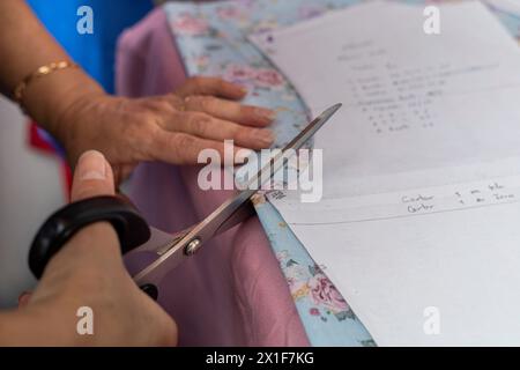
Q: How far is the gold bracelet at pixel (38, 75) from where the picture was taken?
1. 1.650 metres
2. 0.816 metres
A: 2
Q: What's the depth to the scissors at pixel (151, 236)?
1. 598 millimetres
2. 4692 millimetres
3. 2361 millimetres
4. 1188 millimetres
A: 1
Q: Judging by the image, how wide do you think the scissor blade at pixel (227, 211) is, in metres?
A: 0.016 metres
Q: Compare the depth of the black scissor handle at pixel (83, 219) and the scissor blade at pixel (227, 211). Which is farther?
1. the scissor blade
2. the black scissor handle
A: 1
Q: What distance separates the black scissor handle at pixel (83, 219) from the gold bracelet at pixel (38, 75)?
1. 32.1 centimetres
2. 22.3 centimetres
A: 1
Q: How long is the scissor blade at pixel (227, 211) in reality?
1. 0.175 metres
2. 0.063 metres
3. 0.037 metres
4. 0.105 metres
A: 1
